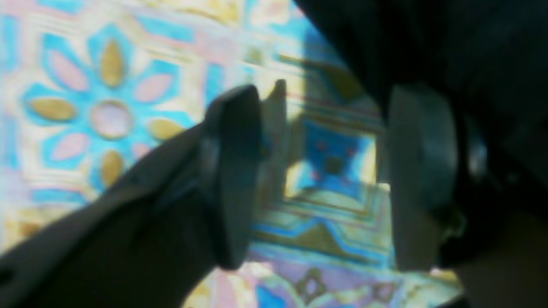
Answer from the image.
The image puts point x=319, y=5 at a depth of 6in.
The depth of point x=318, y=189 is 7in.
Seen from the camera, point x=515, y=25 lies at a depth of 5in.
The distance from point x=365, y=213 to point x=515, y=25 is 4in.
